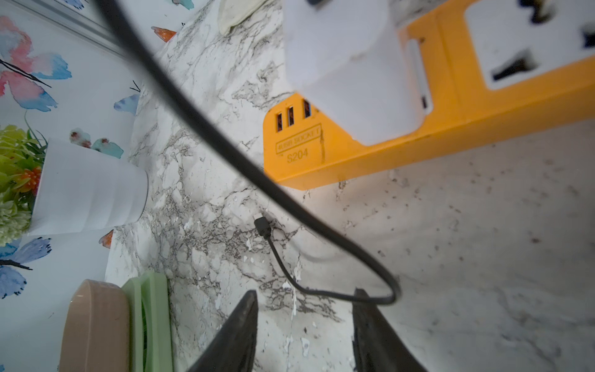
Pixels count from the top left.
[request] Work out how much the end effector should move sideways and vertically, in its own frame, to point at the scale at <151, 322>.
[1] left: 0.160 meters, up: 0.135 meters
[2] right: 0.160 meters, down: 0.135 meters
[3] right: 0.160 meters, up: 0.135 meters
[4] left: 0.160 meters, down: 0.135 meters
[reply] 4
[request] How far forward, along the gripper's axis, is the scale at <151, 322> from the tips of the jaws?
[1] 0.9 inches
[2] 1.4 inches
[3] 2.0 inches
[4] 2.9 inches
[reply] 4
